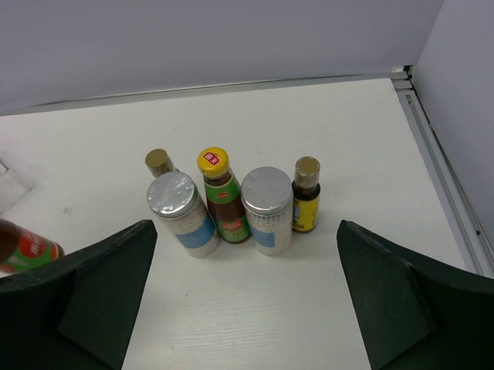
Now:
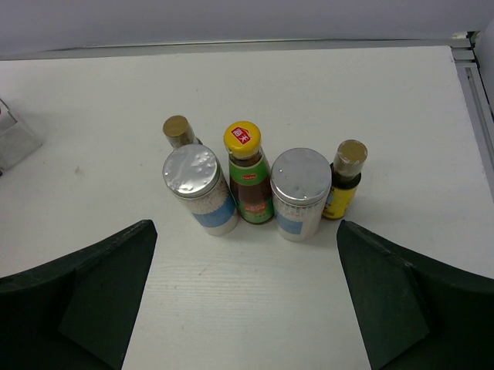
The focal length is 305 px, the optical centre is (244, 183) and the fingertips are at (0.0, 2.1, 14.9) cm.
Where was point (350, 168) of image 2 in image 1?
[307, 180]
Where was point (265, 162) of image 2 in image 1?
[235, 181]
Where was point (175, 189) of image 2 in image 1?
[158, 210]
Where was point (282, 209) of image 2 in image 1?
[255, 222]
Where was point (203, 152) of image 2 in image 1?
[181, 178]
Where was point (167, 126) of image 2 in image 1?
[149, 158]
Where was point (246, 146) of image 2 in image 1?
[216, 166]
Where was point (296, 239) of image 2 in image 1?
[272, 253]
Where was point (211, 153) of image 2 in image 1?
[188, 177]
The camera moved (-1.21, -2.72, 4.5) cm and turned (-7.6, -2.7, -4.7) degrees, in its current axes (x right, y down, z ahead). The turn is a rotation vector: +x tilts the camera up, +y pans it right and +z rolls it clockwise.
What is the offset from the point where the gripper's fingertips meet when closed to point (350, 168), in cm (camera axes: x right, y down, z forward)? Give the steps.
Same point in image 1: (307, 180)
Lens distortion: small
With the camera's turn undone = (307, 180) rotated by (7.6, 2.7, 4.7) degrees = (325, 145)
Disparity in x = 325 - 350 = -25 px
Pixels from centre = 325 - 244 = 81 px
Depth = (focal length · move right - pixels from centre · move ahead) / disparity = (305 · (-1.21) - 81 · 4.5) / (-25) = (-369.05 - 364.5) / (-25) = -733.55 / (-25) = 29.3 cm
Right of the camera = (x - centre x) · depth / focal length = (350 - 244) · 29.3 / 305 = 10.2 cm
Down from the camera = (y - centre y) · depth / focal length = (168 - 183) · 29.3 / 305 = -1.4 cm
From the fingertips = (right, down, depth) - fingertips = (10.2, -1.4, 29.3) - (0.0, 2.1, 14.9) = (10.2, -3.5, 14.4) cm
If I closed now, would that point be between the fingertips? no
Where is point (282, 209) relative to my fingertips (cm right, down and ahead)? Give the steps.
Same point in image 1: (255, 222)
Lens distortion: small
With the camera's turn undone = (255, 222) rotated by (7.6, 2.7, 4.7) degrees = (268, 183)
Disparity in y = 183 - 209 = -26 px
Pixels from centre = 183 - 183 = 0 px
Depth = (focal length · move down - pixels from centre · move ahead) / disparity = (305 · (-2.72) - 0 · 4.5) / (-26) = (-829.6 - 0) / (-26) = -829.6 / (-26) = 31.9 cm
Right of the camera = (x - centre x) · depth / focal length = (282 - 244) · 31.9 / 305 = 4.0 cm
Down from the camera = (y - centre y) · depth / focal length = (209 - 183) · 31.9 / 305 = 2.7 cm
From the fingertips = (right, down, depth) - fingertips = (4.0, 2.7, 31.9) - (0.0, 2.1, 14.9) = (4.0, 0.6, 17.0) cm
If I closed now, would that point be between the fingertips? no
